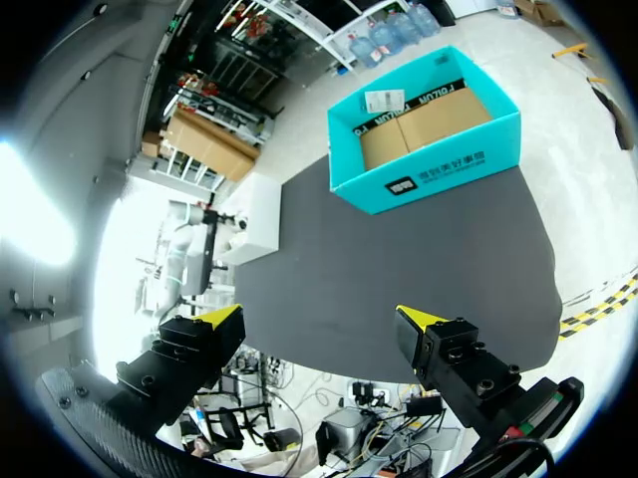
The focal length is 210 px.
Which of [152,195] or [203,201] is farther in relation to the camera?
[203,201]

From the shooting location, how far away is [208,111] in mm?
2634

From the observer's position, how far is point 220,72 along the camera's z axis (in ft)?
11.91

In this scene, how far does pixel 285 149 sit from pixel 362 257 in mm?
2565

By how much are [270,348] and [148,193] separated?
16.268ft

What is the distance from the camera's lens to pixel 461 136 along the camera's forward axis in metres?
0.25

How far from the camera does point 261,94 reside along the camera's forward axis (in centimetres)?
447.1

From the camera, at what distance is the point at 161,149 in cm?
352.6

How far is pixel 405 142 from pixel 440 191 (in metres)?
0.18

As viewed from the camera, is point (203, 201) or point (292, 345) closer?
point (292, 345)

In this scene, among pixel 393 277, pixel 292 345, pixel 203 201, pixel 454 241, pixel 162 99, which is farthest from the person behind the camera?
pixel 203 201

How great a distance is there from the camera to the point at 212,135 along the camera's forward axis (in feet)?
9.52

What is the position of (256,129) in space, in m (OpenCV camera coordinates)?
(-1.107, -1.836, 3.286)

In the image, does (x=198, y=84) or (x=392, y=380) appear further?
(x=198, y=84)

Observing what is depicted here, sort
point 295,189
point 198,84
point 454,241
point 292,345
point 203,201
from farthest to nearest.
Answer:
point 203,201 > point 198,84 > point 295,189 > point 292,345 > point 454,241

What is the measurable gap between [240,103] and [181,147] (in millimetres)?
1315

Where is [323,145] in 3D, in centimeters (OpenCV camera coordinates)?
(4.2, -93.1, 209.4)

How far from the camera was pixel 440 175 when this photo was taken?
352 millimetres

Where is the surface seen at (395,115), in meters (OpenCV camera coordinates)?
(0.222, -0.349, 0.519)

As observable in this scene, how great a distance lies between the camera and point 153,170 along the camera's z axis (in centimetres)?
381.6

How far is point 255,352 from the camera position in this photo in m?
1.86

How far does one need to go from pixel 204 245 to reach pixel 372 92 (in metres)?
1.79

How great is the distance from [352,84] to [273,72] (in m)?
3.29
